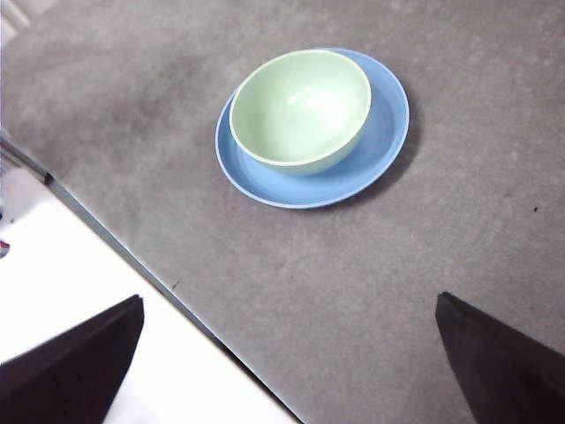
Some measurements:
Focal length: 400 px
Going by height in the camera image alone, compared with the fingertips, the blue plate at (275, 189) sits higher.
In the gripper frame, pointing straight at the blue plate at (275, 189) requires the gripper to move down.
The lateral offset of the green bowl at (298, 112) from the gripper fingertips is 1 centimeter right.
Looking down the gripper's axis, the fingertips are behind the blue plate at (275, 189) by 27 centimeters.
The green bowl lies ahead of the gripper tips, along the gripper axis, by 33 centimeters.
